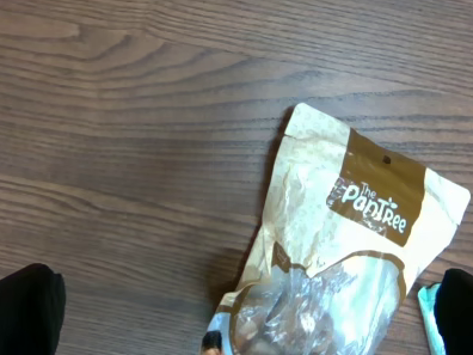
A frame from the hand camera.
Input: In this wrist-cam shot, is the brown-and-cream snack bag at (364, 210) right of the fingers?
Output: Yes
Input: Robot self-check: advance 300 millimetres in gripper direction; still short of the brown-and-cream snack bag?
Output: No
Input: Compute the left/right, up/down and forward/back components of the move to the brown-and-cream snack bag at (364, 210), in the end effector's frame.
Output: 82 millimetres right; 78 millimetres down; 144 millimetres forward
